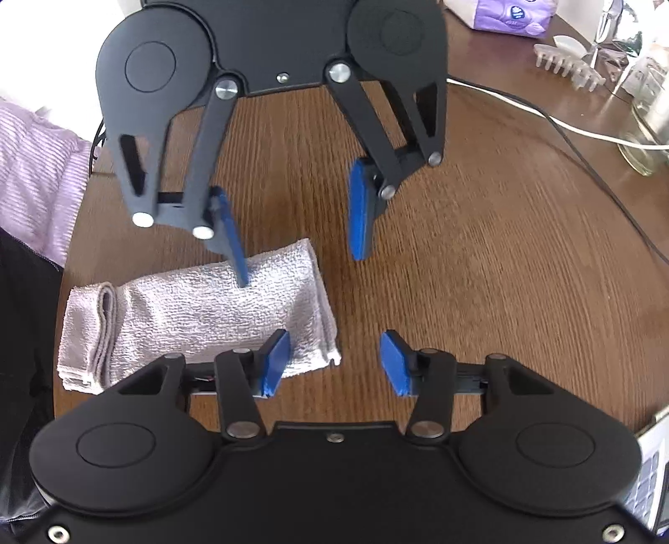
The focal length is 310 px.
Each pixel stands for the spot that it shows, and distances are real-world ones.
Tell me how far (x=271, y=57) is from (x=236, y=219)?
14.3 centimetres

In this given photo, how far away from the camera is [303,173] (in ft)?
0.703

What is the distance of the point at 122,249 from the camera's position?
208 mm

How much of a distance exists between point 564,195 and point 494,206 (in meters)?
0.073

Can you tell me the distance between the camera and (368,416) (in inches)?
6.01

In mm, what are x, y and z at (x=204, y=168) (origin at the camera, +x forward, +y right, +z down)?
(94, -43, -33)

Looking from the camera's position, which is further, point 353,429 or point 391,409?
point 391,409

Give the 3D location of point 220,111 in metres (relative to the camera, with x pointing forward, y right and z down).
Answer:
(0.080, -0.034, -0.047)

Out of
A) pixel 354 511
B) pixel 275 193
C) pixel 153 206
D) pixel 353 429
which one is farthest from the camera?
pixel 275 193

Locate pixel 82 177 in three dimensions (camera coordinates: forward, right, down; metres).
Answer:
(0.694, -0.767, -0.276)

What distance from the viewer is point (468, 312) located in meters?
0.165

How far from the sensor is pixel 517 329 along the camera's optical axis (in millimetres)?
158

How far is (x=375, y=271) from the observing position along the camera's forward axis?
18.2 centimetres

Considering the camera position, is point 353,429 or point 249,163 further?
point 249,163

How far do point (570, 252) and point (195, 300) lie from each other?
0.832 feet

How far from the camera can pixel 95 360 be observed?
15.7cm

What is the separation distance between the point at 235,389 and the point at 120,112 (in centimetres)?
8.8

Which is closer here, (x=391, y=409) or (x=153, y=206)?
(x=153, y=206)

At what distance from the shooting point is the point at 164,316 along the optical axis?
0.175 m

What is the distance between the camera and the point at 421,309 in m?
0.169

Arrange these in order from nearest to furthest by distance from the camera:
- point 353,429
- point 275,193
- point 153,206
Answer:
point 353,429, point 153,206, point 275,193

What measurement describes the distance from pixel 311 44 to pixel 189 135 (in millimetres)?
221

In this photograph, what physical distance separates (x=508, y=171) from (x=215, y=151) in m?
0.207
